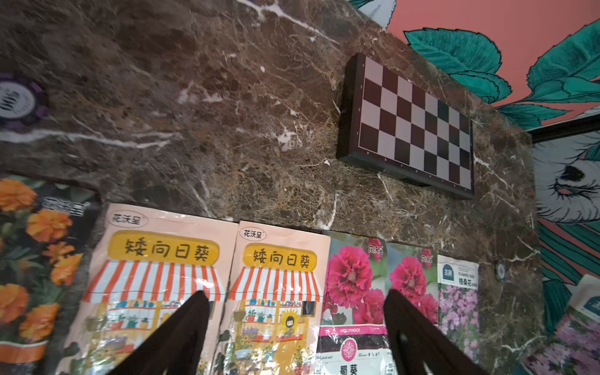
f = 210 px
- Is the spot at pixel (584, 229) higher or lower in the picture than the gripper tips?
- Higher
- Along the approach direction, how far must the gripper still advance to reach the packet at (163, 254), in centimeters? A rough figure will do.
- ~8 cm
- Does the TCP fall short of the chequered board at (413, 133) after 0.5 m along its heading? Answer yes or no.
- No
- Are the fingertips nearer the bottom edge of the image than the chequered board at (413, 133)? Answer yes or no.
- Yes
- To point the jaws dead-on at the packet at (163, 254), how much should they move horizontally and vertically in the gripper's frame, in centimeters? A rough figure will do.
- 12 cm left, 5 cm down
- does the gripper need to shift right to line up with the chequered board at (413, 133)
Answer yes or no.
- Yes
